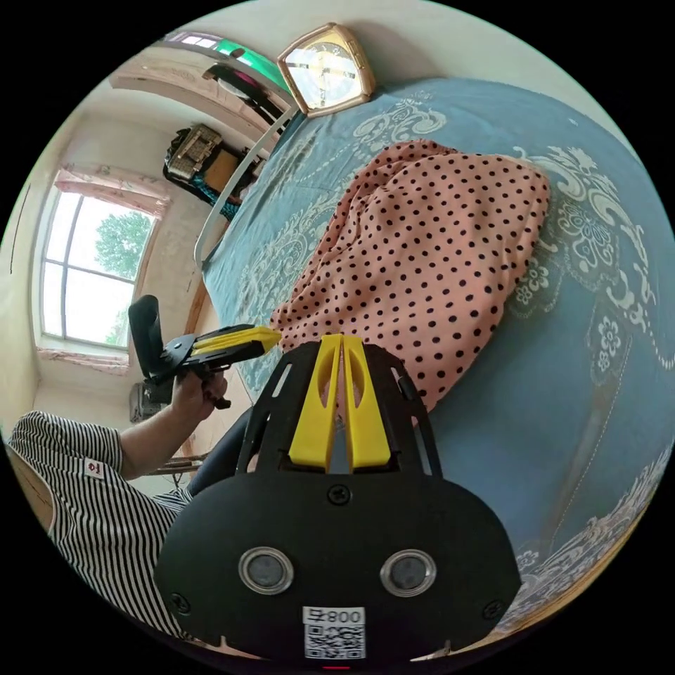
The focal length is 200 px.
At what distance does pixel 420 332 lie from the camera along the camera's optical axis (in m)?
0.210

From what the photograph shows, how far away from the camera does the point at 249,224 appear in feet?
2.028

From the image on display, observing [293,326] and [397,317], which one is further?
[293,326]

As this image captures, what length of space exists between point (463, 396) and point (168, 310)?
3.970 metres

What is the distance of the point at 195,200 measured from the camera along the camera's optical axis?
1887 mm

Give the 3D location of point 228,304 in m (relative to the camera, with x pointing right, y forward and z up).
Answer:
(-0.377, 0.594, 0.134)

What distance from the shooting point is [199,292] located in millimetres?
2856

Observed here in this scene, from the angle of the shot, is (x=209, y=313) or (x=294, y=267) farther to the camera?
(x=209, y=313)

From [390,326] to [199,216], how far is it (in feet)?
10.985

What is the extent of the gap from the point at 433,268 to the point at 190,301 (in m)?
3.855

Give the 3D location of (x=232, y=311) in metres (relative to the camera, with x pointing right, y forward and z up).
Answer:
(-0.337, 0.558, 0.103)

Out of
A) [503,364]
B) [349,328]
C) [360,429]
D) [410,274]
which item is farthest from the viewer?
[349,328]

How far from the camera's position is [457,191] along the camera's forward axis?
183mm

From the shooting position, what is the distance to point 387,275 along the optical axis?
9.42 inches

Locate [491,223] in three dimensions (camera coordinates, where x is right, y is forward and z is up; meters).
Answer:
(0.178, 0.166, 0.142)

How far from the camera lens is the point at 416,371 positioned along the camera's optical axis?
206mm

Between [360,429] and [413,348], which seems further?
[413,348]

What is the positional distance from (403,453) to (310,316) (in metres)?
0.278

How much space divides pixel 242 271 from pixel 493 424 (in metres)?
0.706

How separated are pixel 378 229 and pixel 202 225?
3.283 meters

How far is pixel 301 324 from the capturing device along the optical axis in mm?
319

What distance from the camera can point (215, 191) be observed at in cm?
158.2

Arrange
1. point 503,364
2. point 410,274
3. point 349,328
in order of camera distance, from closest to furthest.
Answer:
1. point 503,364
2. point 410,274
3. point 349,328
